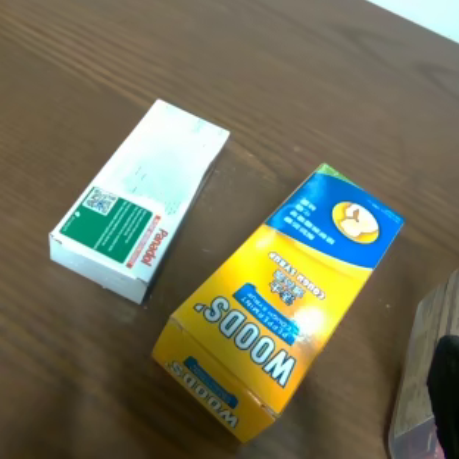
the yellow box at (x=249, y=331) distance to camera: 0.198 m.
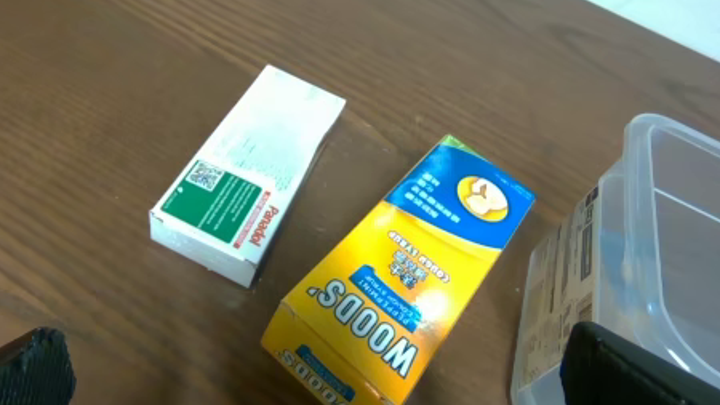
the container at (x=676, y=258) distance to camera: 0.239 m.
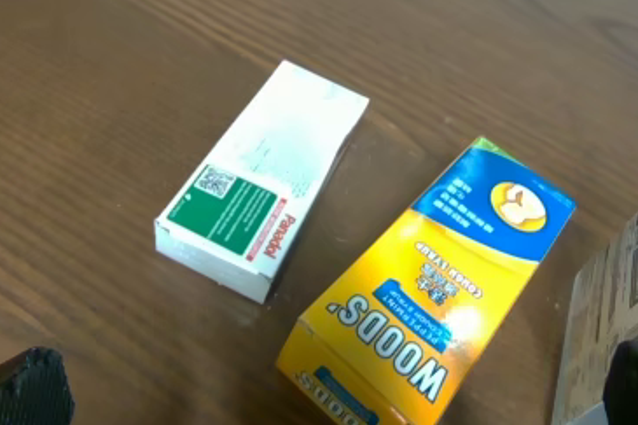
the yellow box at (x=392, y=336) distance to camera: 0.198 m.
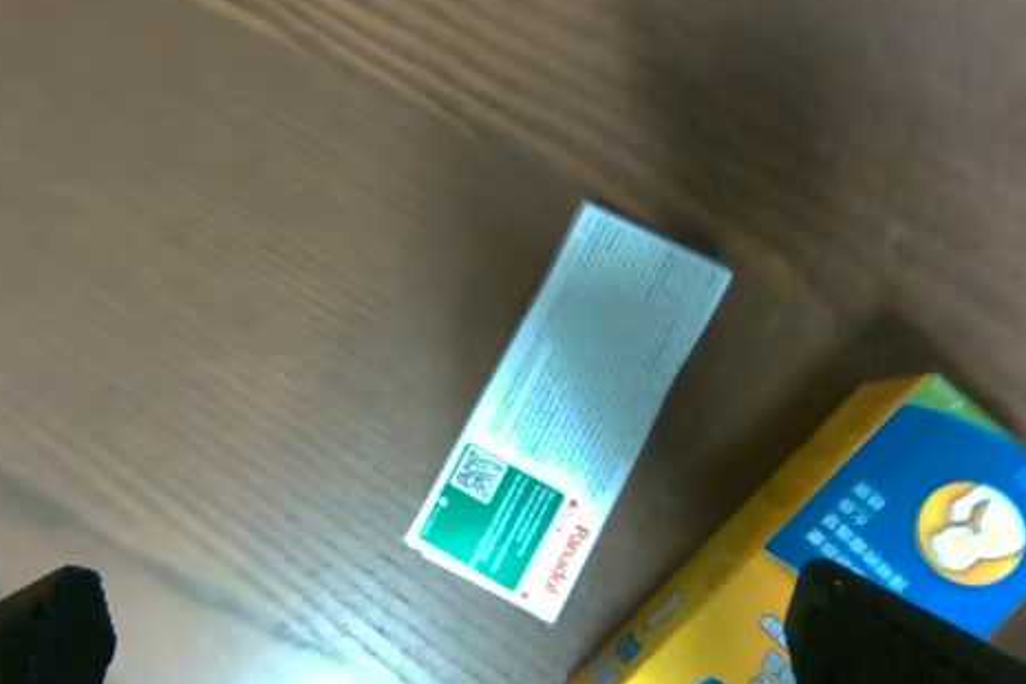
the yellow box at (x=907, y=477) distance to camera: 0.192 m.
